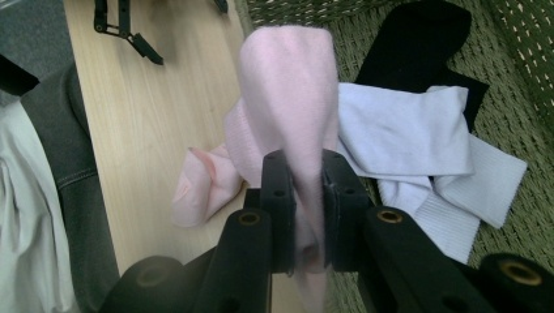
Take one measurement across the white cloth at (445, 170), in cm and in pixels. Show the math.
Actual size ≈ 16.6 cm
Edges: (373, 87), (495, 226)
Size in pixels = √((495 - 373)² + (226 - 87)²) = 185 px
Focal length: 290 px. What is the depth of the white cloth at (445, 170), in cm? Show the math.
Depth = focal length × actual size / size in pixels = 290 × 16.6 / 185 = 26.0 cm
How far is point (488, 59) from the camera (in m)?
0.285
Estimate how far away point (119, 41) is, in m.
0.345
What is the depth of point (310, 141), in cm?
10.4
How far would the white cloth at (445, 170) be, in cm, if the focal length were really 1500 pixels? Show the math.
Depth = focal length × actual size / size in pixels = 1500 × 16.6 / 185 = 134.6 cm
